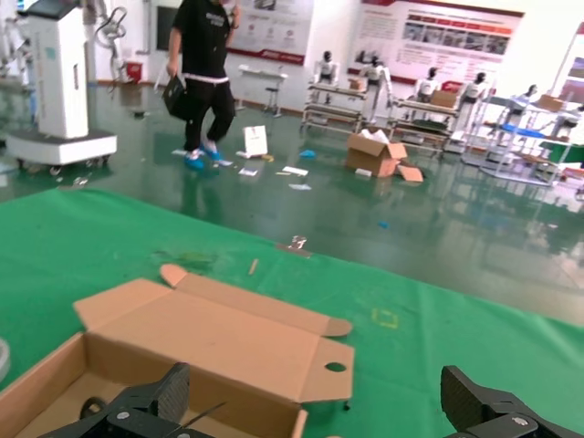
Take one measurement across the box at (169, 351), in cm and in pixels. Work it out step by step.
True size ≈ 32.9 cm
Opposite edges: (54, 351), (353, 351)
Size in the image = 353 - 54 = 299 px
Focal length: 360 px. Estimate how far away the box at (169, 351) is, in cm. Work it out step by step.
Distance = focal length · true size / size in the image = 360 · 32.9 / 299 = 39.6 cm
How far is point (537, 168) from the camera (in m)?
6.03
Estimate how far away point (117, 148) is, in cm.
366.3
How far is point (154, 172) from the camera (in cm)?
322.2
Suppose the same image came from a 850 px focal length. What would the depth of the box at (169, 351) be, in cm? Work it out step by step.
Distance = focal length · true size / size in the image = 850 · 32.9 / 299 = 93.5 cm
